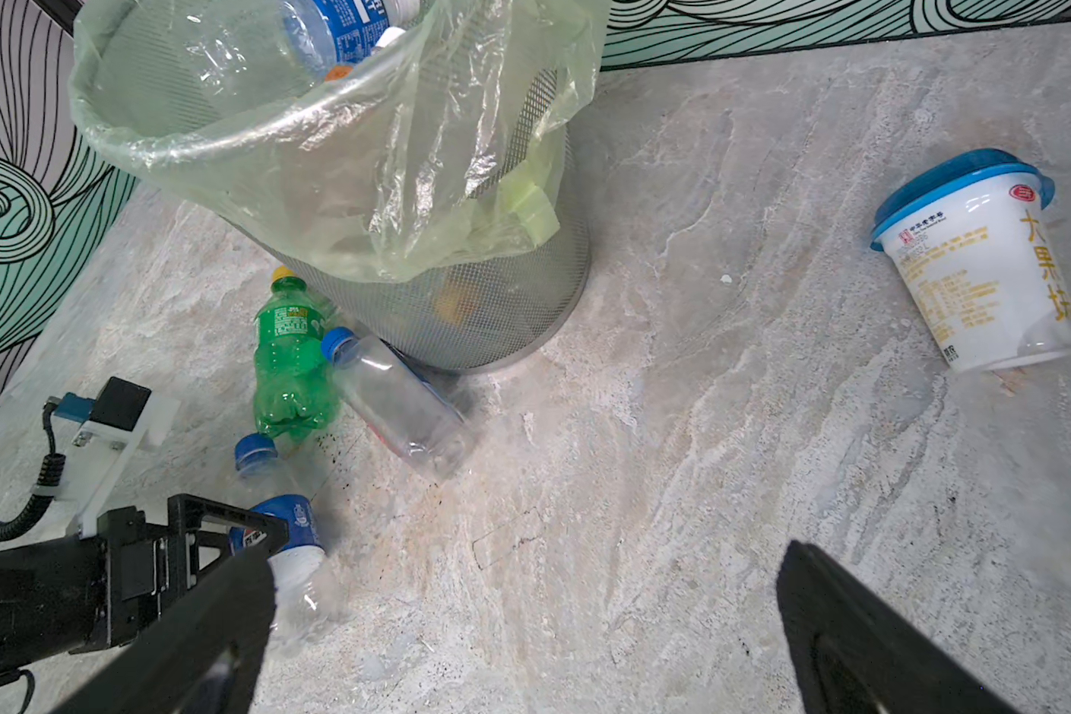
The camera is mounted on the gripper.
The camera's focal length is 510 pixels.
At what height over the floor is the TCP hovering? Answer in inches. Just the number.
11.2
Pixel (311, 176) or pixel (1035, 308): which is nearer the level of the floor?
pixel (1035, 308)
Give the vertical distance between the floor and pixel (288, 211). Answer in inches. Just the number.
9.9
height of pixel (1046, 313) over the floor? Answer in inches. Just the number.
2.5
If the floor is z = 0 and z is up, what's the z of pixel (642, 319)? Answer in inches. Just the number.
0.0
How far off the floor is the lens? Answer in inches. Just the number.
15.2
